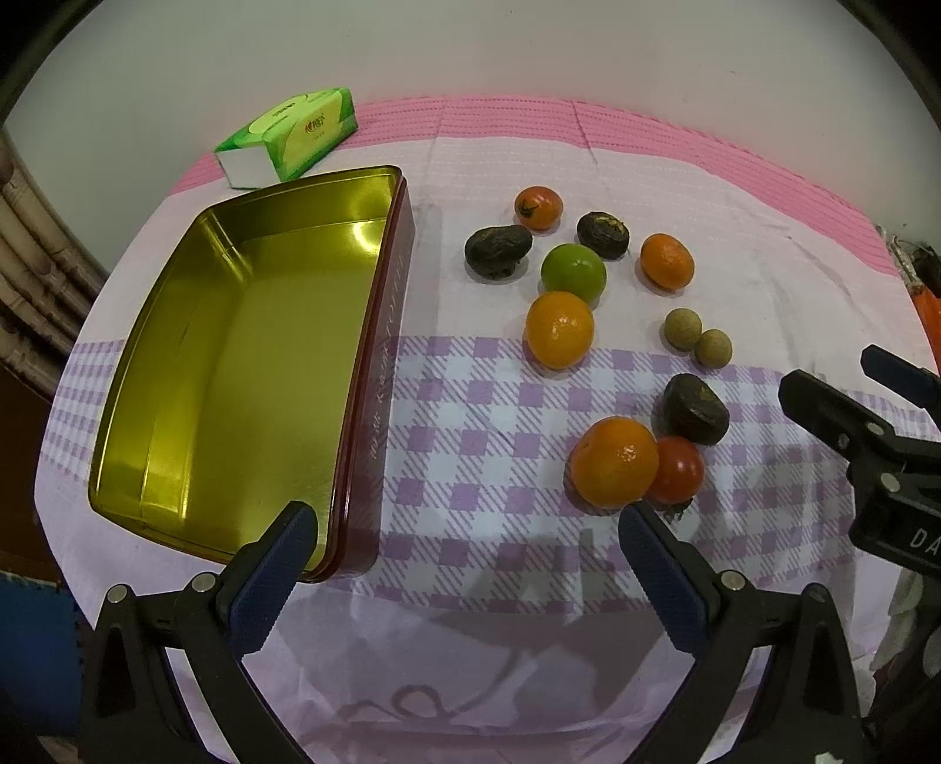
Hey, how would you shift the red tomato at (677,481) so it ends up where the dark fruit at (494,250) is? Use the camera's left/right, up/down and forward/back. Answer in inches. Roughly is fine.
Answer: left: 3 inches; up: 5 inches; forward: 2 inches
Would getting the green tissue pack to the orange at (560,322) involve moving it closer to the camera or farther from the camera?
Answer: closer
In the photo, does the red tomato at (677,481) lie right or left of the green tissue pack?
Answer: right
Which direction in the image, down or up, should the green tissue pack be moved toward the red tomato at (677,481)?
Answer: down
quick one: does the green tissue pack move right or left to get to the orange at (560,322)?
Answer: right
To be placed on the green tissue pack, does the orange at (560,322) have to go down or up in the frame?
Answer: up
